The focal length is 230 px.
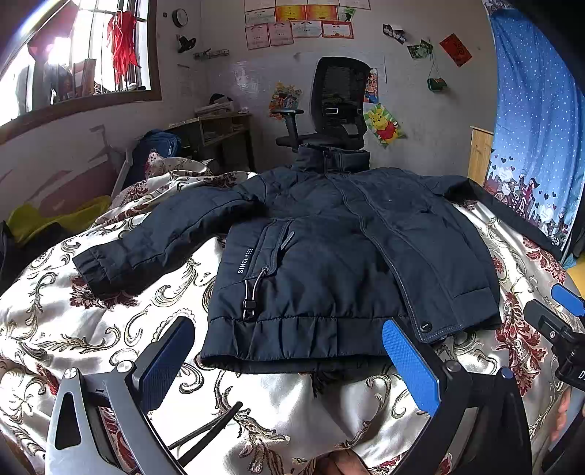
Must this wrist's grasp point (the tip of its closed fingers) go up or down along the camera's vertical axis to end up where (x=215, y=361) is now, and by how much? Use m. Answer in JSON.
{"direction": "down", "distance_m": 0.058}

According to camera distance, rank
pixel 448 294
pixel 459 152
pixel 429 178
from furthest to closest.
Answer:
pixel 459 152 → pixel 429 178 → pixel 448 294

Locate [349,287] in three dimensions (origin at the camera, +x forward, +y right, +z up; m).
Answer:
(0.216, 0.060, -0.033)

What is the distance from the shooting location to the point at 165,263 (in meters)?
0.343

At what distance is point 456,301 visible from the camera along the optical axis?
19.9 cm

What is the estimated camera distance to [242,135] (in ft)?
6.177

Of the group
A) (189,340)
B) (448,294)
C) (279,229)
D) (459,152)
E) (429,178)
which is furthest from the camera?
(459,152)

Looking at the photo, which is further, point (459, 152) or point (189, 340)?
point (459, 152)

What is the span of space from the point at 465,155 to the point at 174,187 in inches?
105.27

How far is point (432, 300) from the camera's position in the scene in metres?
0.213

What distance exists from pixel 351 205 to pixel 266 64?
1.916 metres

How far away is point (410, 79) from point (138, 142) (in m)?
2.246

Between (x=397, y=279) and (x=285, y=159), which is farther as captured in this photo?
(x=285, y=159)

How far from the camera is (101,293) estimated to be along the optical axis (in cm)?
27.8

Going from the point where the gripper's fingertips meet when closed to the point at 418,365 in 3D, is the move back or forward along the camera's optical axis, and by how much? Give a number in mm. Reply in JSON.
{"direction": "back", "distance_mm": 62}

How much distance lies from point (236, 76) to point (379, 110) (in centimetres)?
135.9

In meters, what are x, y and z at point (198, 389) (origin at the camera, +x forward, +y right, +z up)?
(0.165, -0.082, -0.122)

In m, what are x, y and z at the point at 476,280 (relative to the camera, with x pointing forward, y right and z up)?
(0.211, 0.239, -0.033)

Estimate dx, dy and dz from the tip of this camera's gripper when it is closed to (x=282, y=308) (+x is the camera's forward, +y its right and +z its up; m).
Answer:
(0.068, -0.006, -0.014)

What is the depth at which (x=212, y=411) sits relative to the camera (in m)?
0.145

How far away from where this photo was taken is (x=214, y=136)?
1113 millimetres

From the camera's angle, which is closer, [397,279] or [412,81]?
[397,279]

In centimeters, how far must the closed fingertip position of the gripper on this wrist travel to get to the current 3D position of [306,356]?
6.5

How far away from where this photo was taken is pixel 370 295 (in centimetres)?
21.9

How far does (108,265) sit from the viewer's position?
28.5 centimetres

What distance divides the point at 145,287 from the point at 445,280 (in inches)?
17.34

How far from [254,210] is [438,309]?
1.264 ft
